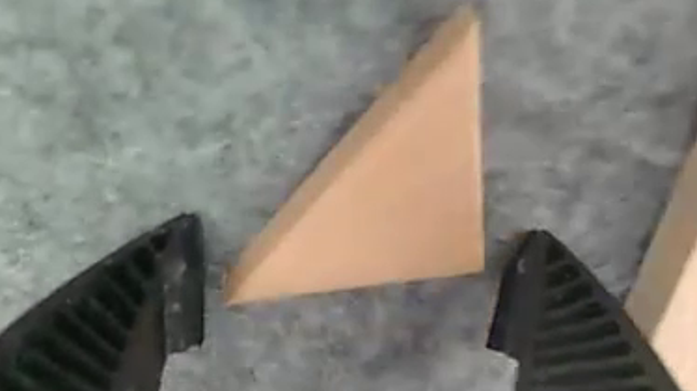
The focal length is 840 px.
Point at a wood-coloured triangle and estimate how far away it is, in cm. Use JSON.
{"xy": [396, 190], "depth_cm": 10.6}
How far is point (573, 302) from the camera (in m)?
0.106
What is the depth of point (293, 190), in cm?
11.4
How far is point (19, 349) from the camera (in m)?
0.094
